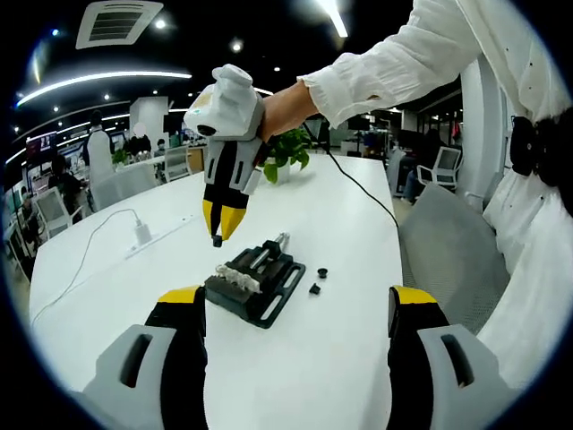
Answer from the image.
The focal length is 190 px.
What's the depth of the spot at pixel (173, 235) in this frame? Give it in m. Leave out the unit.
0.437
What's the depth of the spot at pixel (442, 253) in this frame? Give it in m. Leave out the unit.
0.263
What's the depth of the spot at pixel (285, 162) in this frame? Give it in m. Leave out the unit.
0.817
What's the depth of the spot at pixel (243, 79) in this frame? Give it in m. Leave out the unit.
0.146
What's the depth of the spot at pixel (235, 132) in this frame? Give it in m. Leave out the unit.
0.182
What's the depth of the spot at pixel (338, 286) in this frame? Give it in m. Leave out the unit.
0.301
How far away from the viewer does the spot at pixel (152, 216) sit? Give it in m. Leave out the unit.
0.540
